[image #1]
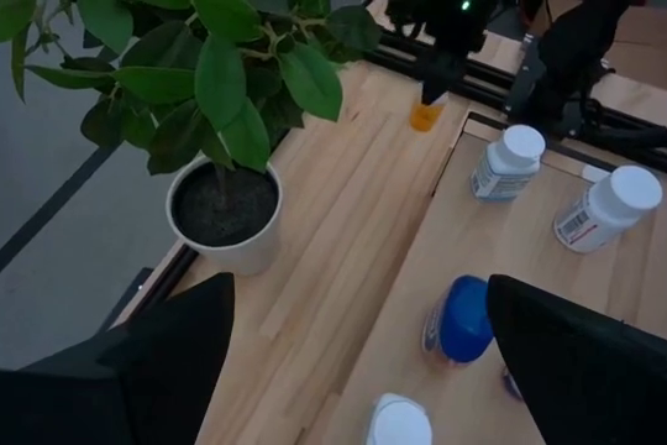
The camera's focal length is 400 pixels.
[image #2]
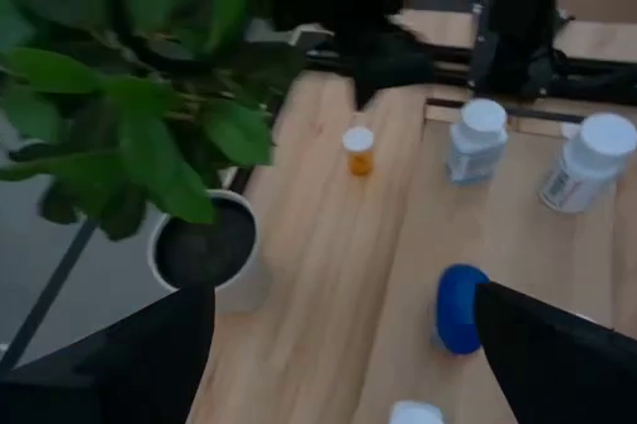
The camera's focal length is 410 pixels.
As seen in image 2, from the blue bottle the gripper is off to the left.
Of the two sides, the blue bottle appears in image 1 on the right.
